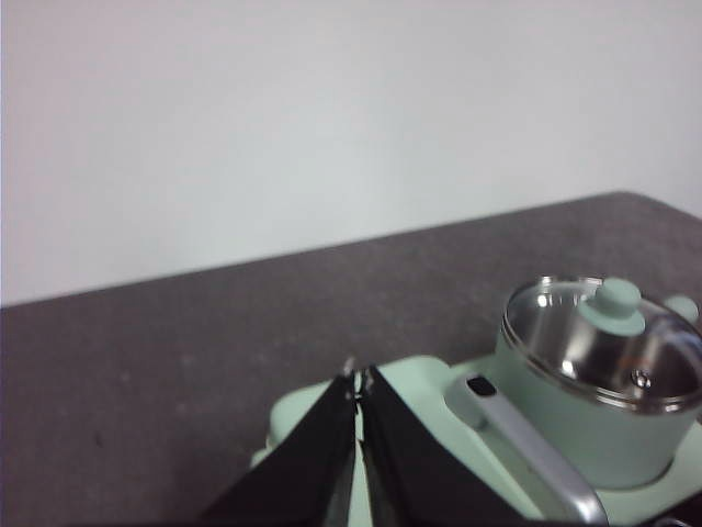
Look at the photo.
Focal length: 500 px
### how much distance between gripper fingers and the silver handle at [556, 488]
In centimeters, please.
23.7 cm

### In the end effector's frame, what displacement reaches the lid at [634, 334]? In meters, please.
right 0.203 m; down 0.108 m; forward 0.225 m

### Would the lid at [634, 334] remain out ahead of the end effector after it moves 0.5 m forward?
nope

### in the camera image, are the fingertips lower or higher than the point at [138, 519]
higher

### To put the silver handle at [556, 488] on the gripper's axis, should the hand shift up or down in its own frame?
down

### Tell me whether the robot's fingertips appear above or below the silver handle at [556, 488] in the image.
above

